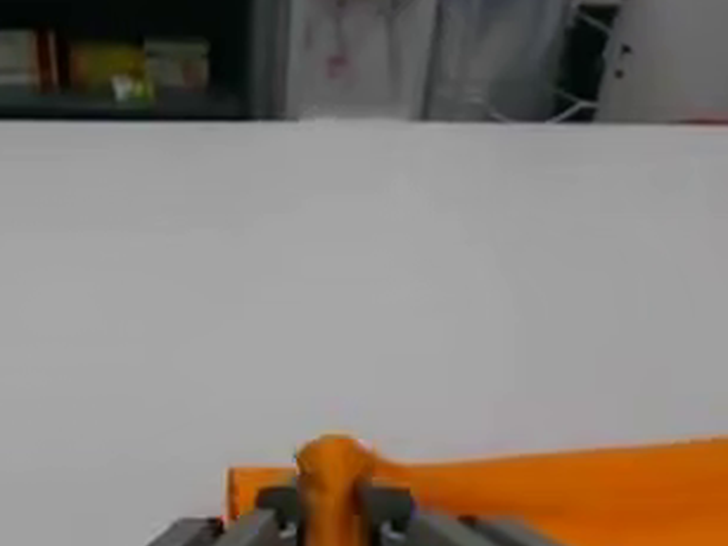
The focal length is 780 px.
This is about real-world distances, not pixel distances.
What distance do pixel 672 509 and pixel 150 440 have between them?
8.00 inches

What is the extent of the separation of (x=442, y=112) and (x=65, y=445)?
1.76 metres

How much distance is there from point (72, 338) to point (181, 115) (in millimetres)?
1368

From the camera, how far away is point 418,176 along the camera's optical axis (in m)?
0.57

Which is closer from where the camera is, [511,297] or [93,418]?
[93,418]

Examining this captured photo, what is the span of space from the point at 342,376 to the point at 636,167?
1.232 feet

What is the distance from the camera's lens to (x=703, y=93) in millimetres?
2249

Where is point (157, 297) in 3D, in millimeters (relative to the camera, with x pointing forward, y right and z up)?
(402, -109, -13)

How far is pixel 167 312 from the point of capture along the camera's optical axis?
0.39 meters

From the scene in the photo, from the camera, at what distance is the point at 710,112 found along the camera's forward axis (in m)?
2.28

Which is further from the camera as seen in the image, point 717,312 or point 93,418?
point 717,312

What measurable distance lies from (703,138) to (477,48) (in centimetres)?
142.5

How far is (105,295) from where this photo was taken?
0.40 metres

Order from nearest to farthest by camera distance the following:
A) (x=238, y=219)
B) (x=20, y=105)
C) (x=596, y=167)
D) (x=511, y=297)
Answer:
(x=511, y=297) < (x=238, y=219) < (x=596, y=167) < (x=20, y=105)

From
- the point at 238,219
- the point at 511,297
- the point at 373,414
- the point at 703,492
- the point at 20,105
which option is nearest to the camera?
the point at 703,492

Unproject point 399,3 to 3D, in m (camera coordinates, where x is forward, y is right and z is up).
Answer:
(1.593, 0.067, 0.534)

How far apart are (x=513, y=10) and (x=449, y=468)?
75.52 inches

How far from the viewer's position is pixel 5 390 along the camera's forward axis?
327 mm

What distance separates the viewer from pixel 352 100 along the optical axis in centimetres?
168.3

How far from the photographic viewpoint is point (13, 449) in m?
0.30

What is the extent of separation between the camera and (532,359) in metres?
0.39

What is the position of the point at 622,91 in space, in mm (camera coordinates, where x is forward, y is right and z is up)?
(2195, 694, 488)

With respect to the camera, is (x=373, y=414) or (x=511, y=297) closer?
(x=373, y=414)
